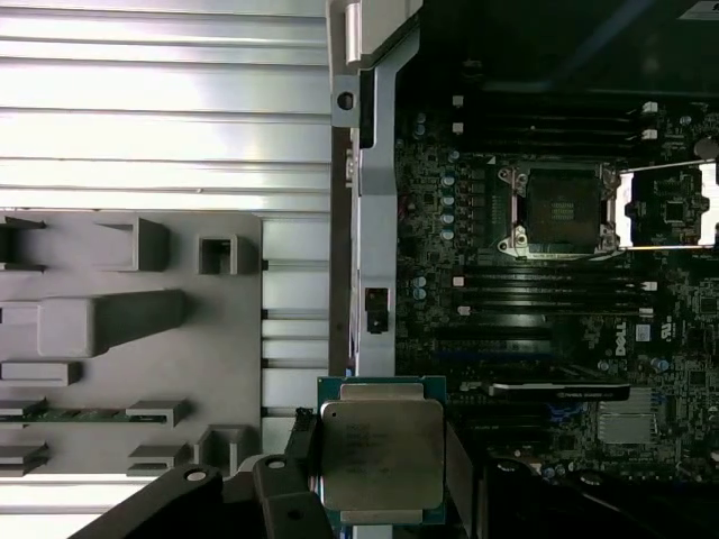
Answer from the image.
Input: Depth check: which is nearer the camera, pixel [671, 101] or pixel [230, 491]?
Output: Closer: pixel [230, 491]
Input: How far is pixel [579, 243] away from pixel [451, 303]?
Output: Looks like 11.1 cm.
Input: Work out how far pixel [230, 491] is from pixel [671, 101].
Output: I get 41.8 cm.
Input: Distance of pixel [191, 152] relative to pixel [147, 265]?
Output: About 10.0 cm.
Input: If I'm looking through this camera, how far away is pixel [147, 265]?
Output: Depth: 32.5 cm.
